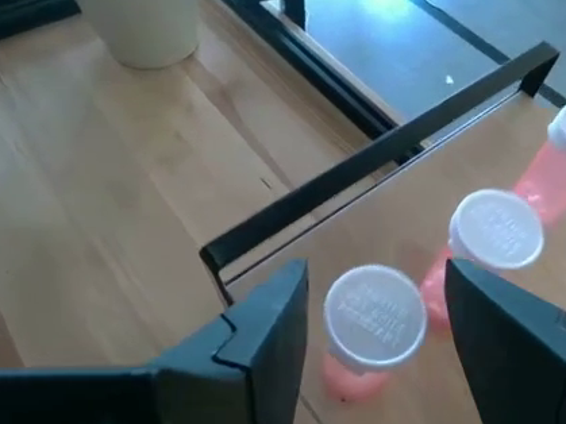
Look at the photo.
Checking pixel (547, 184) against pixel (287, 332), the one with less depth is pixel (287, 332).
Pixel (550, 89) has a depth from the camera of 163 cm.
The camera depth at pixel (404, 147) is 18 cm.
Pixel (424, 11) lies at roughly 193 cm from the camera.
From the viewpoint of this photo, pixel (559, 420) is 6 cm away.
A straight line from pixel (550, 89) to pixel (46, 56) would be 178 cm long.
